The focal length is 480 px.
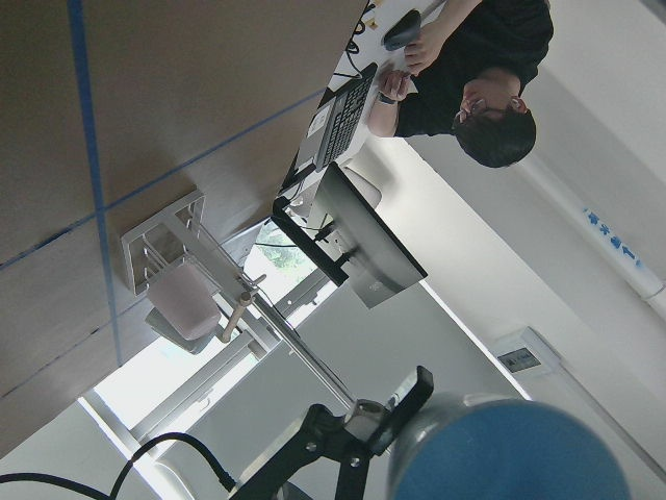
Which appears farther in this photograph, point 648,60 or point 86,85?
point 648,60

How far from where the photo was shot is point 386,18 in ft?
3.300

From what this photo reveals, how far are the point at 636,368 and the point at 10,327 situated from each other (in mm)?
2476

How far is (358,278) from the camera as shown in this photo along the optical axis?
1317 mm

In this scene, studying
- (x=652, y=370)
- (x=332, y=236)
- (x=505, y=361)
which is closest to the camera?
(x=332, y=236)

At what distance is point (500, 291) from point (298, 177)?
5.361 feet

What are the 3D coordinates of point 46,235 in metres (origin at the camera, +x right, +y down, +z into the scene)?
(-0.301, -0.018, 0.506)

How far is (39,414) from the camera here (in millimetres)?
1006

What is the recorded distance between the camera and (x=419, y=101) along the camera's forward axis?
1535mm

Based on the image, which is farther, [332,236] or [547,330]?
[547,330]

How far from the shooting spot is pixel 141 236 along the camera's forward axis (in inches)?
26.46

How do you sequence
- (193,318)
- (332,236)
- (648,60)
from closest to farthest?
1. (193,318)
2. (332,236)
3. (648,60)

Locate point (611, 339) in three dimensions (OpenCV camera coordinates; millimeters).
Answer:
(1298, 403, 2255)

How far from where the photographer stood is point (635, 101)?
223.0cm

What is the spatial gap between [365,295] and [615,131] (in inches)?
69.78

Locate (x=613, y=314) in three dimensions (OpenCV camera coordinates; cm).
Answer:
(133.5, 29.2, 230.2)

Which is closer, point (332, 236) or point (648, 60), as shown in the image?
point (332, 236)

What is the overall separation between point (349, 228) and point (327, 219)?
10.0 cm

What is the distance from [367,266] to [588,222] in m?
1.607

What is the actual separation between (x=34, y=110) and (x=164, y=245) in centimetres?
42.5

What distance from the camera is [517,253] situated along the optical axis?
7.516 ft

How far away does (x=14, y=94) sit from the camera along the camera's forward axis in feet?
1.103

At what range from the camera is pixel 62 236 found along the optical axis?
532mm
